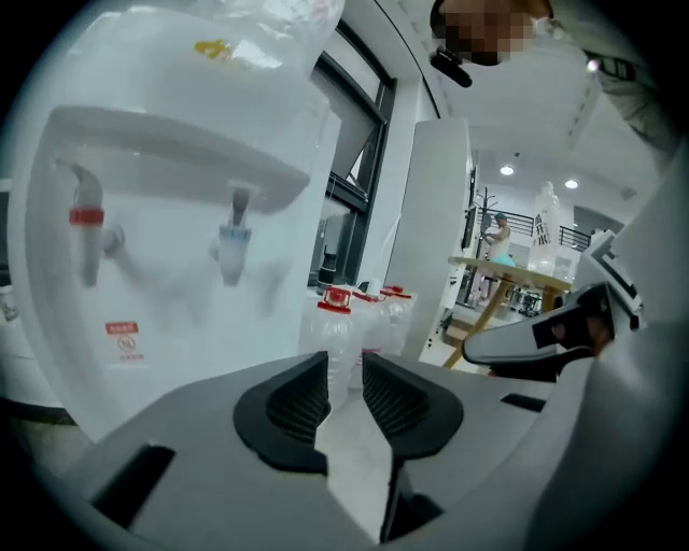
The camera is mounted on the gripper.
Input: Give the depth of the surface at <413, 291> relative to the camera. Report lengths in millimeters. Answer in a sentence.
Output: From the viewpoint of this photo, the surface at <413, 291> is 1044 millimeters away.
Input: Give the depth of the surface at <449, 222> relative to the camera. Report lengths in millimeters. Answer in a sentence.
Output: From the viewpoint of this photo, the surface at <449, 222> is 905 millimeters away.
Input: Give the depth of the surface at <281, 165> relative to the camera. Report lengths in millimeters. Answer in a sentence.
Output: From the viewpoint of this photo, the surface at <281, 165> is 130 millimeters away.
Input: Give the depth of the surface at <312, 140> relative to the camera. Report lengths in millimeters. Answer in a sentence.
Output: From the viewpoint of this photo, the surface at <312, 140> is 142 millimeters away.
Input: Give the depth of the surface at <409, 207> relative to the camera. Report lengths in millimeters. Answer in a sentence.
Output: From the viewpoint of this photo, the surface at <409, 207> is 1080 millimeters away.
